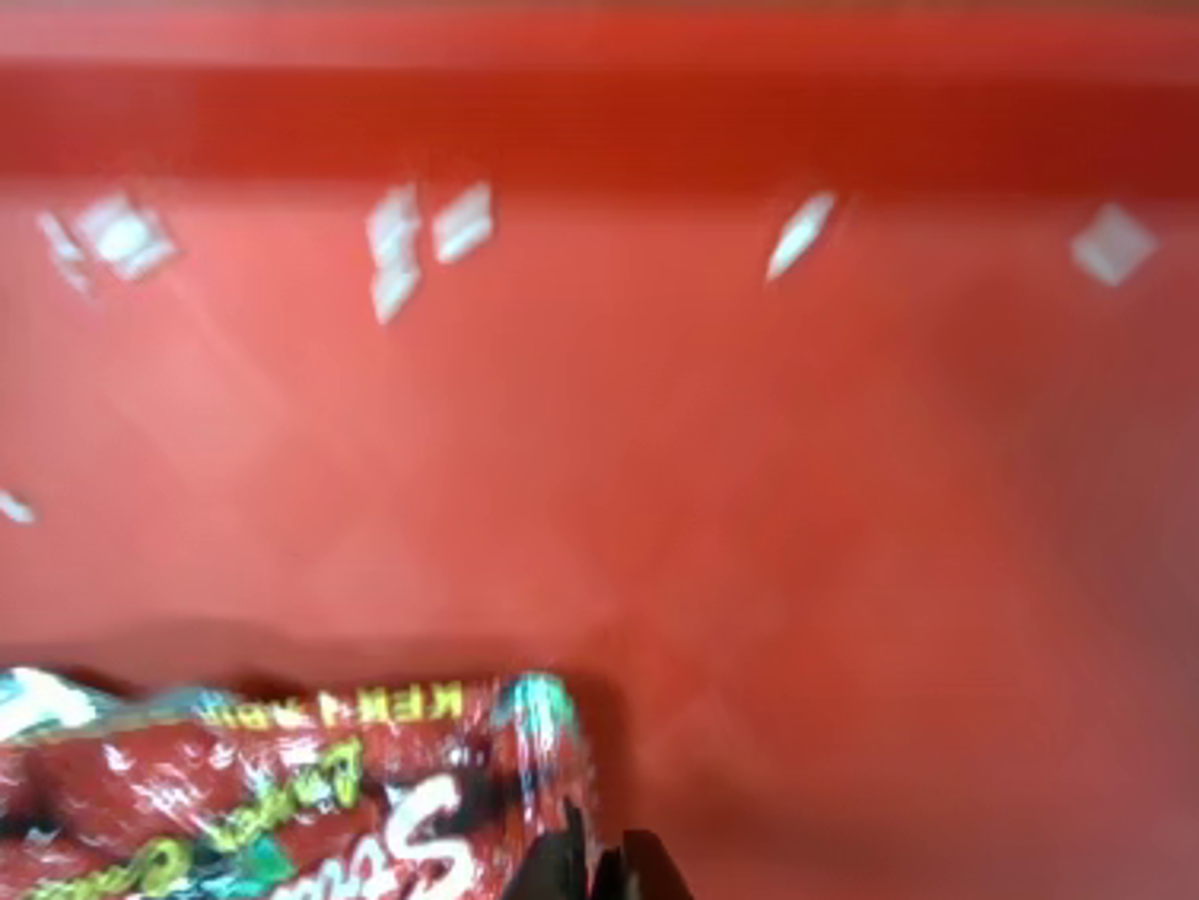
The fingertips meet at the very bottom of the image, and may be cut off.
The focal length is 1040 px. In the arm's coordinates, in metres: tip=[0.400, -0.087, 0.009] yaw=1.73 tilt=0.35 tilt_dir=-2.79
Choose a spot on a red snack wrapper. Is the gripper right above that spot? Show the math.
Red snack wrapper: at (176, 885)
Where the gripper would land: (606, 825)
Offset right in the image ≈ -0.044 m
Offset up in the image ≈ -0.005 m
Image right, in the arm's axes = (cos(yaw), sin(yaw)) = (cos(1.73), sin(1.73)) = (-0.159, 0.987)
Image up, in the arm's axes = (-sin(yaw), cos(yaw)) = (-0.987, -0.159)
Move = offset right * image right + offset up * image up = -0.044 * (-0.159, 0.987) + (-0.005) * (-0.987, -0.159) = (0.012, -0.043) m
Target = tip + move = (0.400, -0.087) + (0.012, -0.043) = (0.412, -0.130) m
Length of the move = sqrt(0.012^2 + (-0.043)^2) = 0.045 m
Lined up (within 0.02 m)? 0.045 >= 0.02, so no
